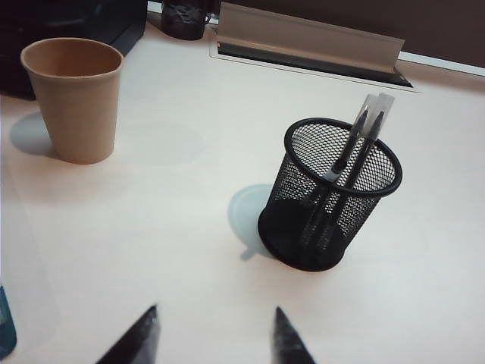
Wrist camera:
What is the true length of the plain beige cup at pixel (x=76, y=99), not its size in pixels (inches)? It's about 4.3 inches long.
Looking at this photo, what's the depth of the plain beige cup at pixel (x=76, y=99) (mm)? Roughly 273 millimetres from the viewpoint.
